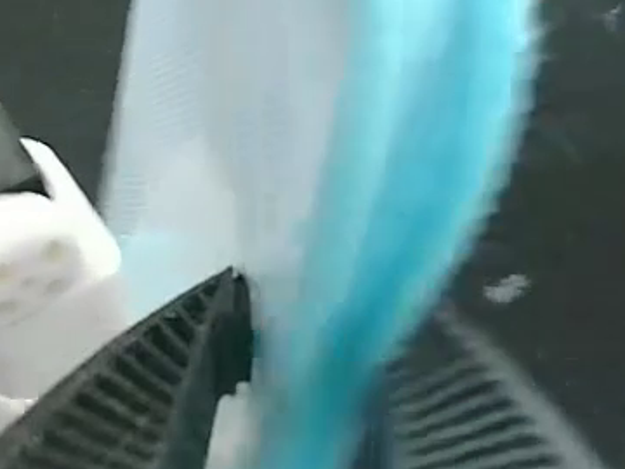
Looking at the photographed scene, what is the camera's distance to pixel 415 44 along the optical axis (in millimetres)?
103

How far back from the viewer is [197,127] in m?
0.15

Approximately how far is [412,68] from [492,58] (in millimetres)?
11

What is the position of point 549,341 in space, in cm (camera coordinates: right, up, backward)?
(8.6, -3.8, -29.2)

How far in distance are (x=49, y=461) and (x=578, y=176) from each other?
29.1 centimetres

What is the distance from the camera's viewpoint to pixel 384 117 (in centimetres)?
10.6

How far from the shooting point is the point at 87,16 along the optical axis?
1.268 feet

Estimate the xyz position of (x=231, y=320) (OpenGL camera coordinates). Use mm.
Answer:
(-12, -13, -123)

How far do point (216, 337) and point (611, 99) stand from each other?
1.000 feet

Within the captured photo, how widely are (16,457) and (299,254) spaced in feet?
0.16

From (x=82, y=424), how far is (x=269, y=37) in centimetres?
6.7

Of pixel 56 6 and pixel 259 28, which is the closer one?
pixel 259 28

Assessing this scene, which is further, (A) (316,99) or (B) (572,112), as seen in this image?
(B) (572,112)

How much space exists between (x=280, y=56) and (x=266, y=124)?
1.2 cm

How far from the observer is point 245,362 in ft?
0.42

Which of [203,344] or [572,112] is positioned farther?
[572,112]

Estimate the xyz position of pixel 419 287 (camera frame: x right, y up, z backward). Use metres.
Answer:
(0.015, -0.007, -0.110)

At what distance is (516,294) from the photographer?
302 millimetres

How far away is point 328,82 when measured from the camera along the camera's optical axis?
115mm

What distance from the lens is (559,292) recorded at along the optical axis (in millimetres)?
304

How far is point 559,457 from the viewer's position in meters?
0.09
